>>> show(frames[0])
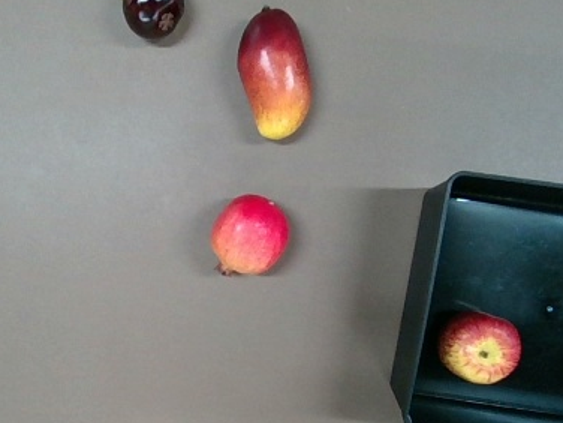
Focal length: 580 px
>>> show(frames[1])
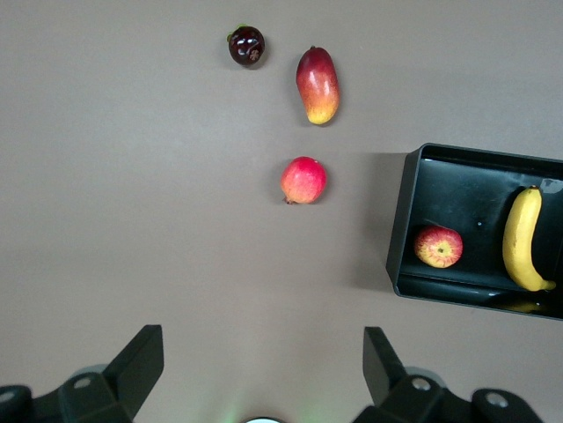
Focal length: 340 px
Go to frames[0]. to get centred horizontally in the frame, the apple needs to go left.
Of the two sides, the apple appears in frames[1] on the right.
